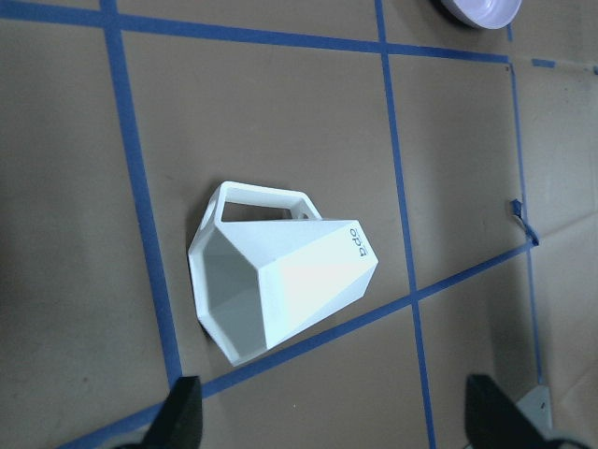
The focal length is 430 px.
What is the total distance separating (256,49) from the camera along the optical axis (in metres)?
0.314

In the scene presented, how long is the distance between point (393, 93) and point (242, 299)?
0.858 ft

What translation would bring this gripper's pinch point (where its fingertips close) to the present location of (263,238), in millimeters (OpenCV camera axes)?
(-34, -50, 89)

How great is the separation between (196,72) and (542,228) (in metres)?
0.515

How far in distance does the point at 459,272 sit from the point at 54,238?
388mm

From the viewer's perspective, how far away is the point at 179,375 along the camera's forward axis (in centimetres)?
27.8

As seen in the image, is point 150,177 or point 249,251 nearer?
point 249,251

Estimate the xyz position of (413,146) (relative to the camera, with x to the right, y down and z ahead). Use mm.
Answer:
(108, -76, 423)

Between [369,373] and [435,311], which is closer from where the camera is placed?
[369,373]

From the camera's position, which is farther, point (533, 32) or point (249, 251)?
point (533, 32)

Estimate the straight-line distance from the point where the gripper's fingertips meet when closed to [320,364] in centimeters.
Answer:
19.7

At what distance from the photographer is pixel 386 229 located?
1.308ft

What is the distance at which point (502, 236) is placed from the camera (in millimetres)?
528

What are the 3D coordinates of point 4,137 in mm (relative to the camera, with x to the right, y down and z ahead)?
(-153, -44, 221)

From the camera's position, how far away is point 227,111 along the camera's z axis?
0.982 feet

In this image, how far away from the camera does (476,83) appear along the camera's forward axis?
492 millimetres

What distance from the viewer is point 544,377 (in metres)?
0.597

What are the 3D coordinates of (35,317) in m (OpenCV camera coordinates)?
(-0.142, 0.050, 0.229)

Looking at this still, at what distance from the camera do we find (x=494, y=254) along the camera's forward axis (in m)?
0.517

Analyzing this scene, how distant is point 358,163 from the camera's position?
14.83 inches

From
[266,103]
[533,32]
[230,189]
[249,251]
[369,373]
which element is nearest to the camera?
[249,251]

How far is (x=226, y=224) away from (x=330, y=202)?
12.8cm

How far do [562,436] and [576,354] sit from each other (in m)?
0.121

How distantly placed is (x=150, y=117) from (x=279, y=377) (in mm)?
206

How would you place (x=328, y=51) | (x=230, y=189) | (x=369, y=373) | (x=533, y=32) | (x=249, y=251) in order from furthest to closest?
(x=533, y=32), (x=369, y=373), (x=328, y=51), (x=230, y=189), (x=249, y=251)

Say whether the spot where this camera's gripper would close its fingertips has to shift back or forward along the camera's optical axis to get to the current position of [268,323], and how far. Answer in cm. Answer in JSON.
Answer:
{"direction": "forward", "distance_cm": 6.9}

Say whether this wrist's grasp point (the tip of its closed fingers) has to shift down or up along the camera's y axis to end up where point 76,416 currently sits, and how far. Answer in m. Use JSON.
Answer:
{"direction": "down", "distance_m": 0.049}
